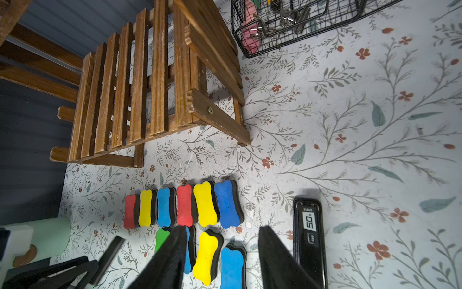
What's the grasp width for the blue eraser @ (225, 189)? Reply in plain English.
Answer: Edge to edge, the blue eraser @ (225, 189) spans 0.037 m.
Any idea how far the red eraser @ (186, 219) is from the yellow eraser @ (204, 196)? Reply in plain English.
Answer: In the real scene, the red eraser @ (186, 219) and the yellow eraser @ (204, 196) are separated by 0.055 m, point to point.
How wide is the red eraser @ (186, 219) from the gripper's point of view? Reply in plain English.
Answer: From the image, the width of the red eraser @ (186, 219) is estimated at 0.038 m.
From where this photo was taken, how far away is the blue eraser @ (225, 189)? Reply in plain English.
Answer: From the lens, the blue eraser @ (225, 189) is about 0.282 m away.
